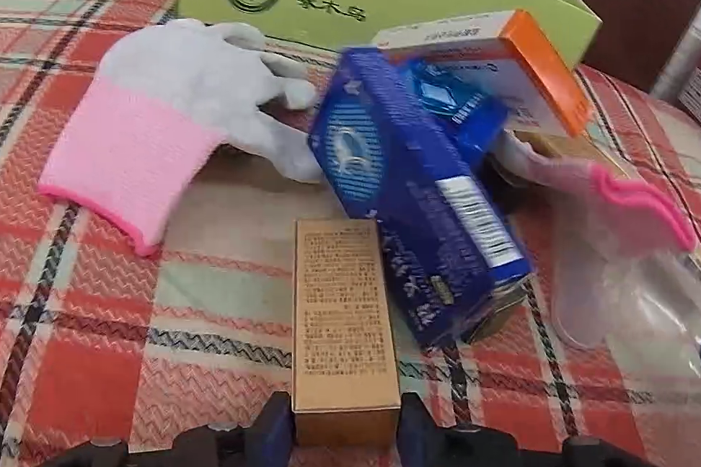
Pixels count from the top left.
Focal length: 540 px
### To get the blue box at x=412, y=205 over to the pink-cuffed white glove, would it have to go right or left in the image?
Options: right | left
left

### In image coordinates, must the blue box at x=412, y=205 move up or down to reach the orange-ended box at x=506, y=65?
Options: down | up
up

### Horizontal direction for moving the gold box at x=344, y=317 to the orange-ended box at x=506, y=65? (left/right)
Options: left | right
right

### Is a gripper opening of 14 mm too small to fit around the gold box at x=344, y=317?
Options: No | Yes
Yes

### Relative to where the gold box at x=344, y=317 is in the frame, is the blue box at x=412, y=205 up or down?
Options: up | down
up

